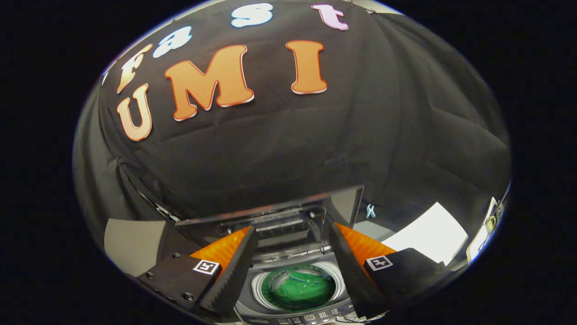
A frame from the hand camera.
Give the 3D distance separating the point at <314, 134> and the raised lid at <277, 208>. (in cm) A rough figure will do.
Around 52 cm.
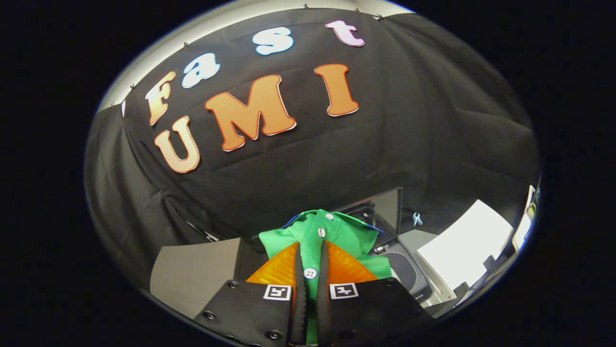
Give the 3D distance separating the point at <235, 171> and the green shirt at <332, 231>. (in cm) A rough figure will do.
Around 74 cm.
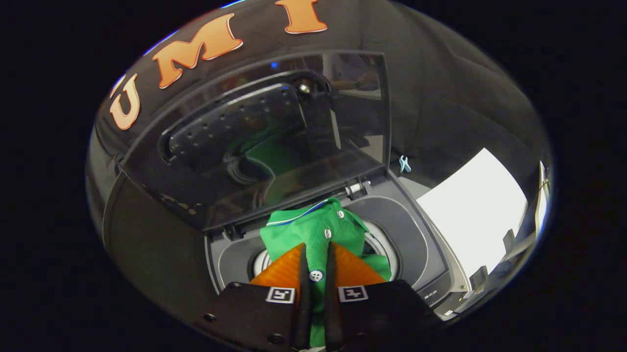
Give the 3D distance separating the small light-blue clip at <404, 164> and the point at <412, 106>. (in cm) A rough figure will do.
Around 46 cm.
